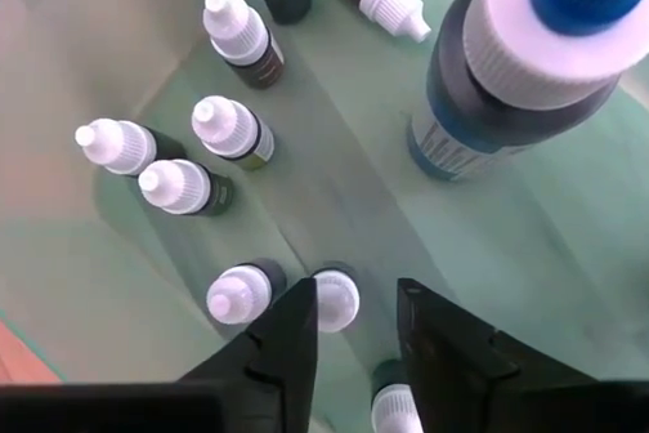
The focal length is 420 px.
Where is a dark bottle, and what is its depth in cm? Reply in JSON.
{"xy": [121, 144], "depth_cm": 12.6}
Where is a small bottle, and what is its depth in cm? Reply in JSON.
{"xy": [244, 43], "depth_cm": 13.0}
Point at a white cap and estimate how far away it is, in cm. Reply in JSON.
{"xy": [395, 419], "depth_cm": 12.0}
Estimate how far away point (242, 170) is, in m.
0.164
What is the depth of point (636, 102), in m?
0.147
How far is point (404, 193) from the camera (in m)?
0.157
